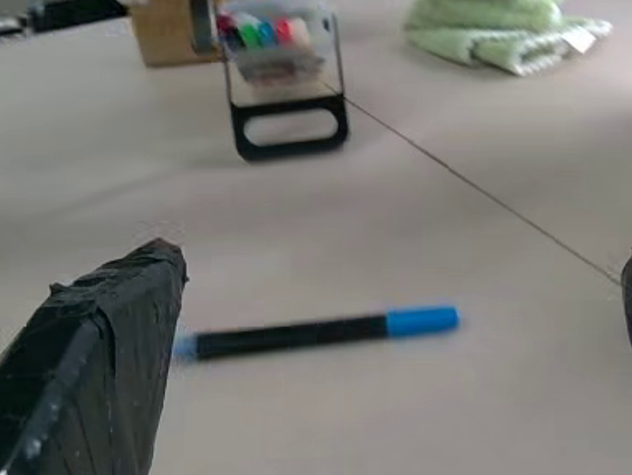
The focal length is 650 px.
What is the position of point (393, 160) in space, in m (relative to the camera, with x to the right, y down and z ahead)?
(0.051, -0.051, 0.429)

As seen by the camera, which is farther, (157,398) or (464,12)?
(464,12)

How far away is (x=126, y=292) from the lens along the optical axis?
8.0cm

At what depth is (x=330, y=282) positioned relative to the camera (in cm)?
32.9

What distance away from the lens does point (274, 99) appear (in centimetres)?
44.8

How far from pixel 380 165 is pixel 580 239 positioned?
138 millimetres

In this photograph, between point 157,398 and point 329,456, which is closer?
point 157,398

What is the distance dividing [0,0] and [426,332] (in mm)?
261

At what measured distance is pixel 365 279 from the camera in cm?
32.8

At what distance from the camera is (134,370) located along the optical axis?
80 mm

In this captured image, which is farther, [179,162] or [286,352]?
[179,162]

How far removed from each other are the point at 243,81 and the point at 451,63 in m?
0.221

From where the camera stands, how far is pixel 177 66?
61.8cm

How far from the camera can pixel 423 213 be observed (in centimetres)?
37.4

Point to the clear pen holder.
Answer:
(286, 75)

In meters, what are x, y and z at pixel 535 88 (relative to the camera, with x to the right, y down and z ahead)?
(0.176, -0.120, 0.515)

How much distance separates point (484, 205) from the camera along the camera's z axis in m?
0.375
